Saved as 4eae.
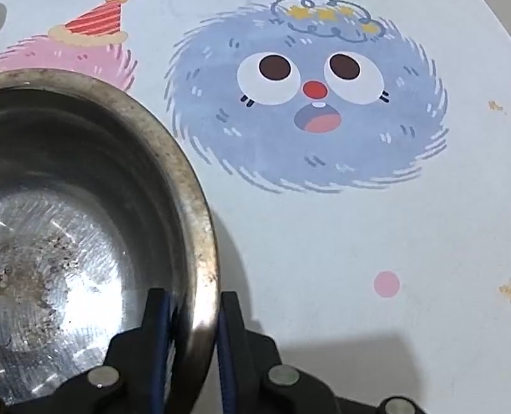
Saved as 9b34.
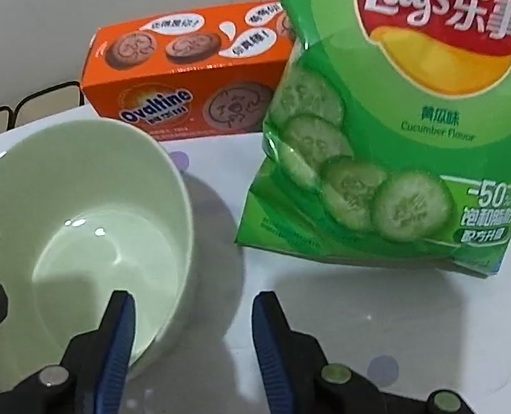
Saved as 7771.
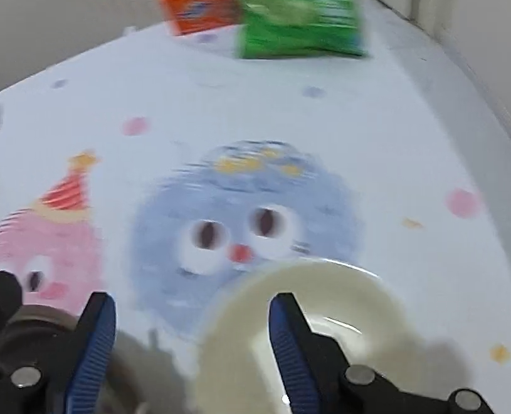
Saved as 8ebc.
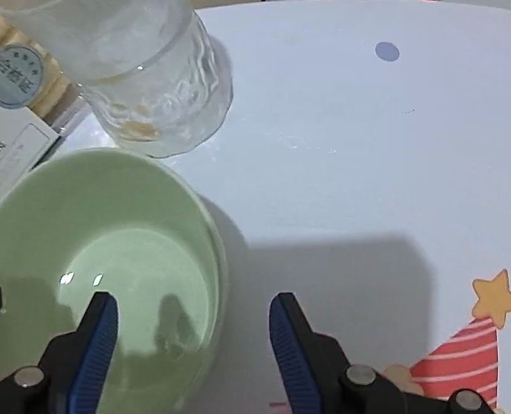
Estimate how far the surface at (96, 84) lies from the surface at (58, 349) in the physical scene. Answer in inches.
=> Around 4.4 inches.
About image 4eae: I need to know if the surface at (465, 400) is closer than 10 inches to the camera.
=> Yep.
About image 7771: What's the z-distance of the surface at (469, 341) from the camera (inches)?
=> Estimated at 8.6 inches.
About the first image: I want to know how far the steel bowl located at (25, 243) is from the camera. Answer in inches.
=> It's roughly 6.6 inches from the lens.
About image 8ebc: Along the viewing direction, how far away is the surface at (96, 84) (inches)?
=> The depth is 5.8 inches.
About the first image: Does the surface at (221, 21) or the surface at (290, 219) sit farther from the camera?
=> The surface at (221, 21) lies farther out.
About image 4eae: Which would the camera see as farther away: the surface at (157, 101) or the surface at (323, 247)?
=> The surface at (157, 101) is more distant.
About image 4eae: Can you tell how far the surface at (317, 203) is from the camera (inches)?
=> Estimated at 7.6 inches.
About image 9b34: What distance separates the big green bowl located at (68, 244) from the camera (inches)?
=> I'd estimate 7.2 inches.
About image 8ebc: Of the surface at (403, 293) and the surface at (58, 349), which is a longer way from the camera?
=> I'd go with the surface at (403, 293).
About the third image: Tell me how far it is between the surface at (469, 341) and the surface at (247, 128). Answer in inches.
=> Around 9.6 inches.
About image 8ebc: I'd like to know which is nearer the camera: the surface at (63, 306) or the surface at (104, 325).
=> The surface at (104, 325) is closer to the camera.
